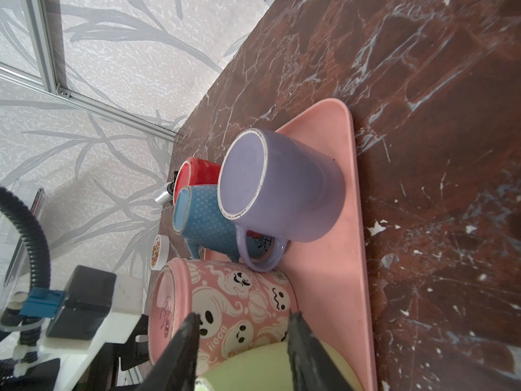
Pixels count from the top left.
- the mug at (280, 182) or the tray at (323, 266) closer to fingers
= mug
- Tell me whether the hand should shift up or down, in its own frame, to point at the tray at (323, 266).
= down
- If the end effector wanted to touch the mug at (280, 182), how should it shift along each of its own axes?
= 1.2 inches to the right, 1.0 inches up, 3.4 inches forward
